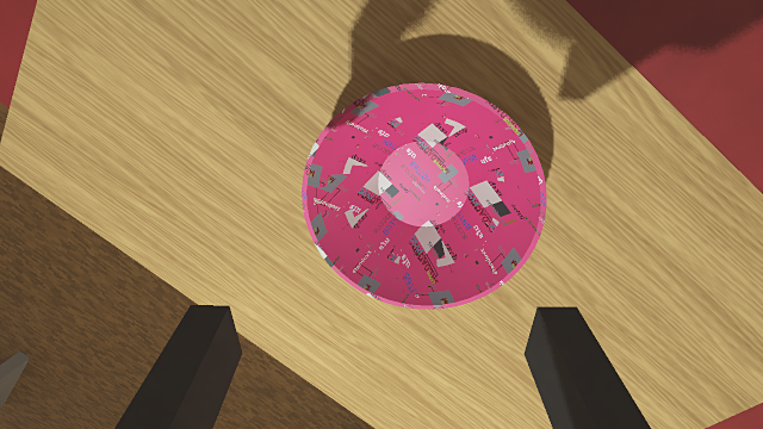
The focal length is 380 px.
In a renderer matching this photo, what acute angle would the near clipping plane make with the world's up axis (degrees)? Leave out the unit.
64

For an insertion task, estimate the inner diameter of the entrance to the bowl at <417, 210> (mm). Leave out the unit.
136

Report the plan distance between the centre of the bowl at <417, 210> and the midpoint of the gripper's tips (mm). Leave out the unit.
5

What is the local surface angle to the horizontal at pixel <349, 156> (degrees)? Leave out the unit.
49

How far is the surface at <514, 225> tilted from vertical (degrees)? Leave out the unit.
39

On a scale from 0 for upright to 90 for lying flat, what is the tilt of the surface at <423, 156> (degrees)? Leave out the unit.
90

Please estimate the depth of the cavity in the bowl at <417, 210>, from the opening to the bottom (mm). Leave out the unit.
43

